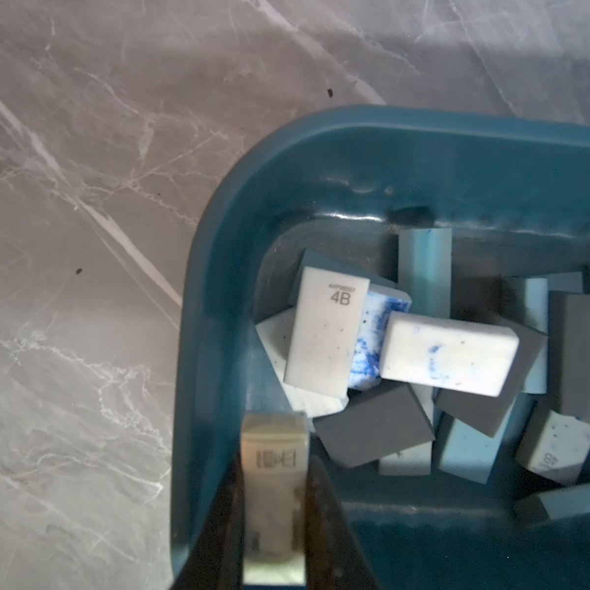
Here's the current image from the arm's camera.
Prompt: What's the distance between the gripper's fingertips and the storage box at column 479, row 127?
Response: roughly 10.8cm

